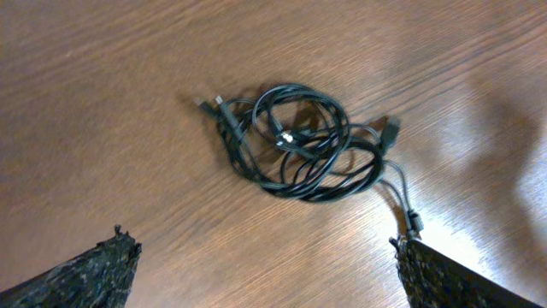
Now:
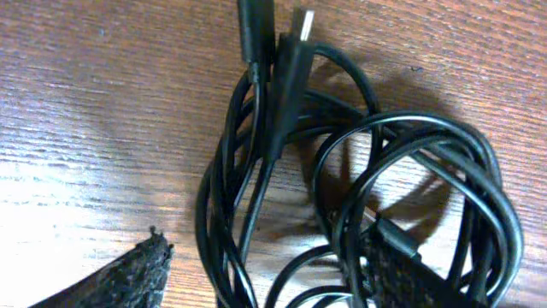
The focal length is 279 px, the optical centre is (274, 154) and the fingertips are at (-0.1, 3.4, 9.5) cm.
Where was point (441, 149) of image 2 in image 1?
[290, 93]
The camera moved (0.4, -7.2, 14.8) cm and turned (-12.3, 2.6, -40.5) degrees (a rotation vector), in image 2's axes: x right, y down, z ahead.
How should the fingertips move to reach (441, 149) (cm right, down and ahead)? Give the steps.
Match in image 1: (290, 93)
Lens distortion: small
Corrected for the turn = (290, 93) rotated by (12.3, -2.6, 40.5) degrees = (338, 55)
Parallax in x = 338 − 441 = -103 px
Pixels from centre = 338 − 274 = 64 px
Depth = (focal length × move right − pixels from centre × move ahead) / parallax = (279 × 0.4 − 64 × 14.8) / (-103) = (111.6 − 947.2) / (-103) = -835.6 / (-103) = 8.1 cm
Right of the camera = (x − centre x) × depth / focal length = (441 − 274) × 8.1 / 279 = 4.8 cm
Down from the camera = (y − centre y) × depth / focal length = (149 − 154) × 8.1 / 279 = -0.1 cm
From the fingertips = (right, down, depth) − fingertips = (4.8, -0.1, 8.1) − (-0.1, 3.4, 9.5) = (4.9, -3.5, -1.4) cm
Is that point where the fingertips would close? no
